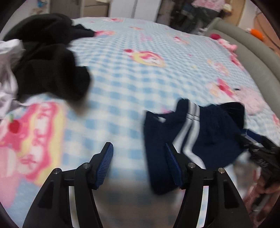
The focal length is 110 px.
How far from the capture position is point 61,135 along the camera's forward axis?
10.9cm

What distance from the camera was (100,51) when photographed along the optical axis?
265 mm

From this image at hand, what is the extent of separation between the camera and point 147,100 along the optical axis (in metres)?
0.179

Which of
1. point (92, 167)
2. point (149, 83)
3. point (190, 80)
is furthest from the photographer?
point (190, 80)

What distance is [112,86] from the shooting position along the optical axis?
0.181 metres

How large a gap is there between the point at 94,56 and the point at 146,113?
0.724 ft

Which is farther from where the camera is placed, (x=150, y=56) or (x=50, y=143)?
(x=150, y=56)

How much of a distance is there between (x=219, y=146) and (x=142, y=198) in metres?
0.143

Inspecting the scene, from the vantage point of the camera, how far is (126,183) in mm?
100

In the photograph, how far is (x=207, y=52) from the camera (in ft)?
1.840

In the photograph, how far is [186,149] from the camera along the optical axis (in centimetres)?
12.9

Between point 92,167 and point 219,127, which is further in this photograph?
point 219,127

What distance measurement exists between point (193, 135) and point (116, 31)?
0.626 m

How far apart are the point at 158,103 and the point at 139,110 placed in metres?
0.040

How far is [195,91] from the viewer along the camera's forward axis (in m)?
0.234

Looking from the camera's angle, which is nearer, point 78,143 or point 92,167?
point 92,167

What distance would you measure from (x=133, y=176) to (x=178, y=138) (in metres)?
0.074

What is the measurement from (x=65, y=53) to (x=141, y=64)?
0.203 m

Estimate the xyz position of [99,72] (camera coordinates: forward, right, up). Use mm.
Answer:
(196, -78, 88)

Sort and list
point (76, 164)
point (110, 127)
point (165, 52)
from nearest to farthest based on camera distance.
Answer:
point (76, 164)
point (110, 127)
point (165, 52)

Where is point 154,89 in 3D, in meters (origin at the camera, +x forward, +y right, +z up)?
(0.198, 0.032, 0.051)

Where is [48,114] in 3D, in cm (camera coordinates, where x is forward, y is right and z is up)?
(11.7, -12.9, 0.4)

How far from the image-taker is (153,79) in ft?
0.709
